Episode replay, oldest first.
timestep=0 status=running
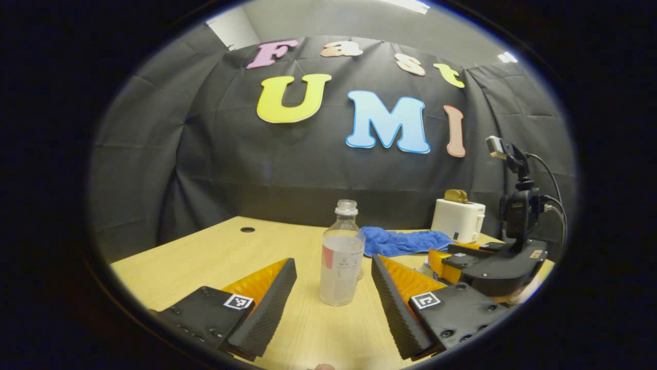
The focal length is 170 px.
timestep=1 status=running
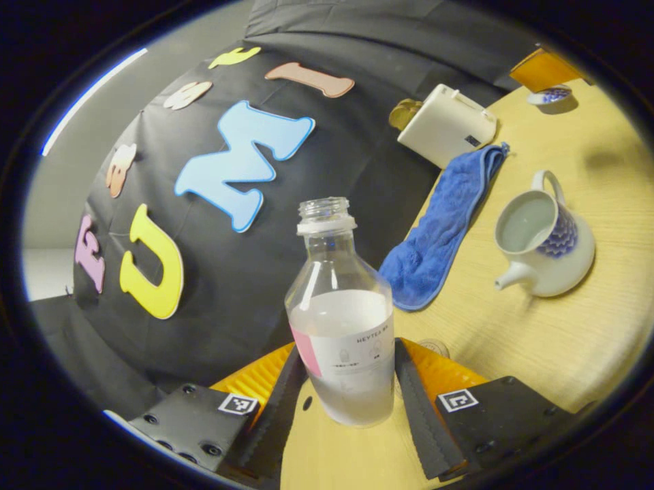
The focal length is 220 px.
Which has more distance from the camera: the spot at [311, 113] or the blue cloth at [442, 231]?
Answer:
the spot at [311, 113]
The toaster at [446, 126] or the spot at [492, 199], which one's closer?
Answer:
the spot at [492, 199]
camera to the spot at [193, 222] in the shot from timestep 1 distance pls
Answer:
approx. 56.3 centimeters
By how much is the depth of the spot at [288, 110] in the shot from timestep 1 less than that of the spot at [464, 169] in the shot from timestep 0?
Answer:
11.7 centimeters
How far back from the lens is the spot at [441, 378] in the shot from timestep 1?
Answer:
approx. 7.5 centimeters
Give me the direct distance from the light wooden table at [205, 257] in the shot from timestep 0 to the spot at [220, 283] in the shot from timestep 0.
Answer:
approx. 12.9 centimeters
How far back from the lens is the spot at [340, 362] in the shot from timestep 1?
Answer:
approx. 9.5 centimeters
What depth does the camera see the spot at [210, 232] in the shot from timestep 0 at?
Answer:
approx. 45.5 centimeters
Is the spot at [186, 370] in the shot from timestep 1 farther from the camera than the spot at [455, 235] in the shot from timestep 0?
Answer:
yes
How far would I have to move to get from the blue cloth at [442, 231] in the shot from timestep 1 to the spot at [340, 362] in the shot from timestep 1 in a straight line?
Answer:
approx. 33.6 centimeters
